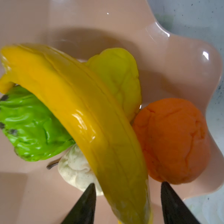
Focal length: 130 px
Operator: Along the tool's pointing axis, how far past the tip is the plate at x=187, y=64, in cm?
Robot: 6.1 cm
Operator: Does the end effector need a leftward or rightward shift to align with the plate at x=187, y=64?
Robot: right
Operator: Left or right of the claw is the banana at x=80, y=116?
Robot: left
